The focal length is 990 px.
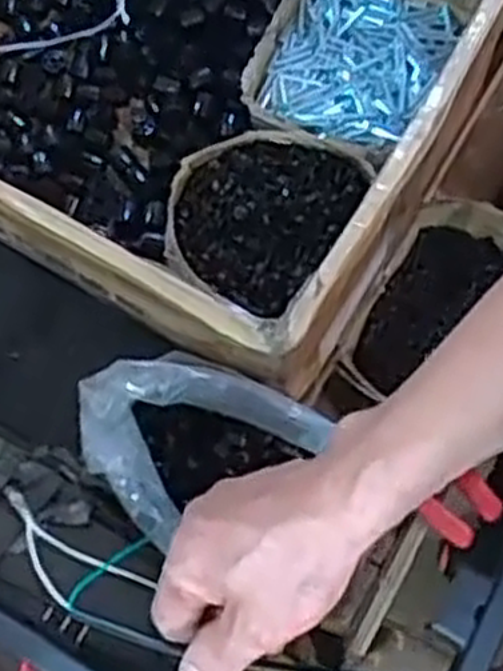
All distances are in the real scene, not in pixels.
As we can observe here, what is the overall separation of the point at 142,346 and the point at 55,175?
16.4 cm

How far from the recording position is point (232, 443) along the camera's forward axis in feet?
2.367

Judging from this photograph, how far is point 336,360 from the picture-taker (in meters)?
0.774

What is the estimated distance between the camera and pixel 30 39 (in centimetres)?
86.3

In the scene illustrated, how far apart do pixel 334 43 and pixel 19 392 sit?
38.5 centimetres

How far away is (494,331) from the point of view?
0.455 meters

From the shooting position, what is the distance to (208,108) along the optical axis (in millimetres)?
813

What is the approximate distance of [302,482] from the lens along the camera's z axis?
1.613 ft

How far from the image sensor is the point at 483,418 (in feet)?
1.517

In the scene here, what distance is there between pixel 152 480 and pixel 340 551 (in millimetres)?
180

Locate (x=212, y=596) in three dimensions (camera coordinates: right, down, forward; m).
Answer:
(-0.019, 0.128, 0.509)

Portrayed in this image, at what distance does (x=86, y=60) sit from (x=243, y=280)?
269 millimetres

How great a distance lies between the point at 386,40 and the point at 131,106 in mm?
226

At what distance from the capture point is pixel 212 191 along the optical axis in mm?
756

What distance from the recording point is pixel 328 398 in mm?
809

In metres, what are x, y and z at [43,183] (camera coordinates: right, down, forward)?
(-0.172, -0.127, 0.814)

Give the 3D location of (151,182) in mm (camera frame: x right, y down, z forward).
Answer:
(-83, -128, 813)

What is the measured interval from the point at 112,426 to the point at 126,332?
184 millimetres
